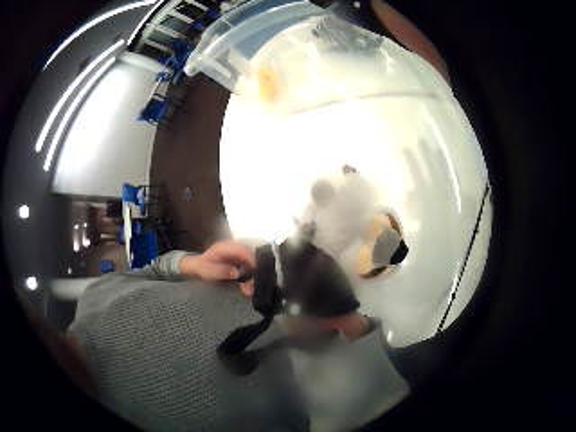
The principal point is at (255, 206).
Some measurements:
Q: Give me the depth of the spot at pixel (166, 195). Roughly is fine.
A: 2.4 meters, roughly.
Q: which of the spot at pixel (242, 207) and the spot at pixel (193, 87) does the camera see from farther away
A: The spot at pixel (193, 87) is the farther one.
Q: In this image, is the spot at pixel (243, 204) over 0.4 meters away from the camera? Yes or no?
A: No
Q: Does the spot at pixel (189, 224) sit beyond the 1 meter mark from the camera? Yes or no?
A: Yes
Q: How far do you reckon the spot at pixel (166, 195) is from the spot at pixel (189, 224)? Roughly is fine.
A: It's about 1.1 meters.
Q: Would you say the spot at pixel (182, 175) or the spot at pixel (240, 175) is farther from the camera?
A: The spot at pixel (182, 175) is the farther one.
